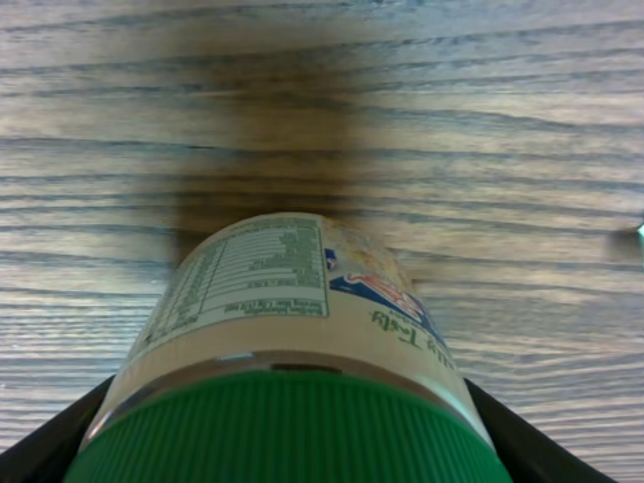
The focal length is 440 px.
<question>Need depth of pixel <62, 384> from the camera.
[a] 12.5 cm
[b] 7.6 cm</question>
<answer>[a] 12.5 cm</answer>
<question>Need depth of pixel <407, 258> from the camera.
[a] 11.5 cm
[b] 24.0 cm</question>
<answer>[a] 11.5 cm</answer>
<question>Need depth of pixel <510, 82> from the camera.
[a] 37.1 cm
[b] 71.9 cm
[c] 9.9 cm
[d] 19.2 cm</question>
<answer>[c] 9.9 cm</answer>
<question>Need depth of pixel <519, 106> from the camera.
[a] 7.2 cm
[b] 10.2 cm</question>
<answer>[b] 10.2 cm</answer>
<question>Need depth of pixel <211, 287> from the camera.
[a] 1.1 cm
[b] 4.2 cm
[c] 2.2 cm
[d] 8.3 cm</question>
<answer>[d] 8.3 cm</answer>
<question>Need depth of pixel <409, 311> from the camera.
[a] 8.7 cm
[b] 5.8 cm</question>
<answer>[a] 8.7 cm</answer>
